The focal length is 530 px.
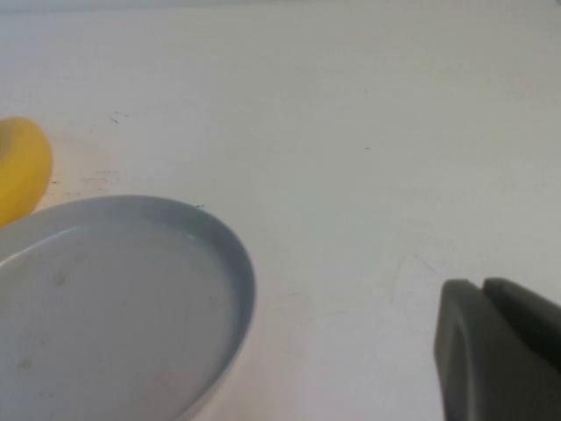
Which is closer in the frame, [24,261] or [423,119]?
[24,261]

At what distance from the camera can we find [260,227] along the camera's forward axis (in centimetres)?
33.8

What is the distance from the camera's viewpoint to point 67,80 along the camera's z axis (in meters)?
0.488

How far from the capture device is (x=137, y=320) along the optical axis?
10.89 inches

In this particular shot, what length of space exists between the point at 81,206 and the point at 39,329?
0.085 metres

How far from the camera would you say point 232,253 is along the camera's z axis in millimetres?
300

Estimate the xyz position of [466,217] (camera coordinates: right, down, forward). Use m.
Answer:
(0.129, 0.000, 0.352)

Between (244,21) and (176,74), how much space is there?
156mm

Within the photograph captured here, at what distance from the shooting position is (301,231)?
1.103ft

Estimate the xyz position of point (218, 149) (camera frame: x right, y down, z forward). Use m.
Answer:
(-0.042, -0.052, 0.407)

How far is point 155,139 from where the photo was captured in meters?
0.417

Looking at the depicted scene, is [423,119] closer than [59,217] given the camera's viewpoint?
No

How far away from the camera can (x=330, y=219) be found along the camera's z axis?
1.136 ft

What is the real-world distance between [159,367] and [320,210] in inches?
6.00

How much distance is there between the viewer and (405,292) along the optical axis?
30.0 cm

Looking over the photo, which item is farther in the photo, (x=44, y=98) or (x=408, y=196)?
(x=44, y=98)

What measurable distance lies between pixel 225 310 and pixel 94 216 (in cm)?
11.1

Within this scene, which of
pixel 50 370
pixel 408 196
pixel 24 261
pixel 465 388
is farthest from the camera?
pixel 408 196

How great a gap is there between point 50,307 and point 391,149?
268mm

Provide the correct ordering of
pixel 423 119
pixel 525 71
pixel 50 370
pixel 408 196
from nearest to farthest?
pixel 50 370 → pixel 408 196 → pixel 423 119 → pixel 525 71

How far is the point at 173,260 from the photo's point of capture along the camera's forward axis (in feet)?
1.014

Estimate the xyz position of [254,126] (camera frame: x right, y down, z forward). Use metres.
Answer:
(-0.015, -0.074, 0.435)

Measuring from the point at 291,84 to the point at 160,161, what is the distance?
0.166m
